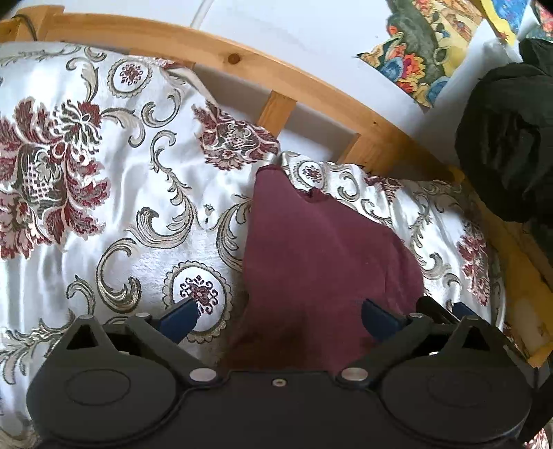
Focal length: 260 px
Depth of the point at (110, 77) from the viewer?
23.0 cm
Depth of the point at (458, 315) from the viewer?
24.3 cm
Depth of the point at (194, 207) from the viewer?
28.1 cm
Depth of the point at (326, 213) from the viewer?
28.8 cm
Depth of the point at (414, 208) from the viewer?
42.8 cm
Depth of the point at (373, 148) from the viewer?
47.8 cm
